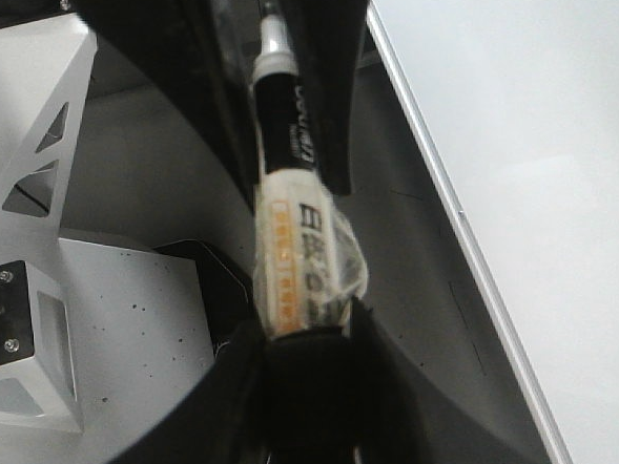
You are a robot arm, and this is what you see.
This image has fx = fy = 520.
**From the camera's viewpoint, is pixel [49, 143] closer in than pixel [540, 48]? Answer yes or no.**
No

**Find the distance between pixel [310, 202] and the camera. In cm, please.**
From the viewpoint of this photo, pixel [310, 202] is 12.9 centimeters away.

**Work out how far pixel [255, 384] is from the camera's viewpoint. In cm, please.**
The z-distance from the camera to pixel [255, 384] is 8.7 centimeters.

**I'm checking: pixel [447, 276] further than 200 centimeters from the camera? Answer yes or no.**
No

